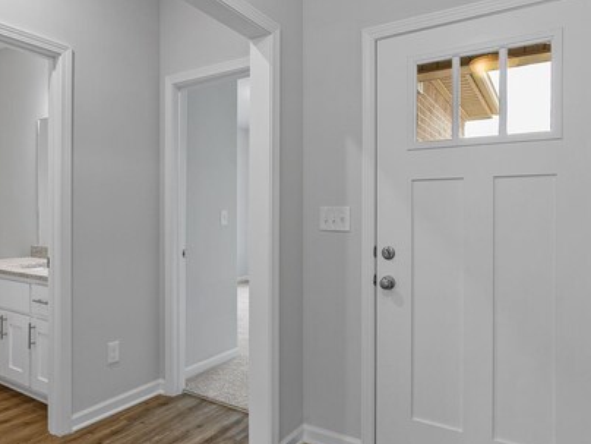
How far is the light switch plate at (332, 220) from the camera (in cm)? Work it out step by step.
Opposite edges: (319, 219), (350, 219)
Actual size ~ 15.9 cm
Apparent size = 350 - 319 = 31 px
Focal length ~ 440 px
Depth = focal length * actual size / apparent size = 440 * 15.9 / 31 = 225.7 cm
